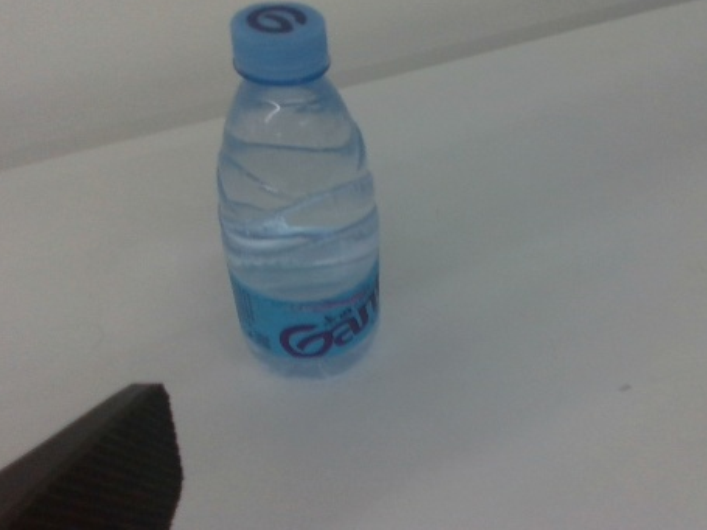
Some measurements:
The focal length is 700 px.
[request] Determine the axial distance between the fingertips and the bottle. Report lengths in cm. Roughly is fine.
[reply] 15 centimetres
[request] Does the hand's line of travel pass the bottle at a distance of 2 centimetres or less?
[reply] no
